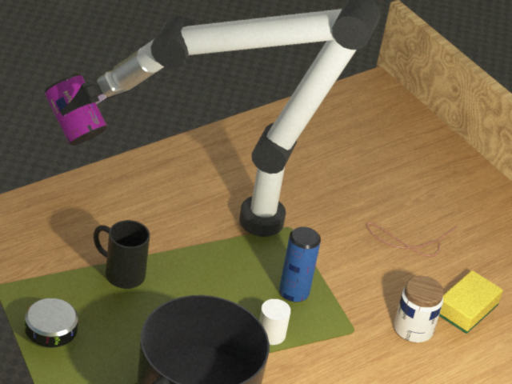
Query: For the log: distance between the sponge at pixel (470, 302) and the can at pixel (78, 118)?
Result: ~0.8 meters
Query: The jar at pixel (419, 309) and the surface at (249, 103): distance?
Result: ~1.8 meters
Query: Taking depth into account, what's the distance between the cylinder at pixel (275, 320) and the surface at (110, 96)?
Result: ~0.5 meters
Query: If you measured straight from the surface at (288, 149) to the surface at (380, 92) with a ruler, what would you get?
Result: ~0.5 meters
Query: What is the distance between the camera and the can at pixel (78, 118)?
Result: ~2.6 meters
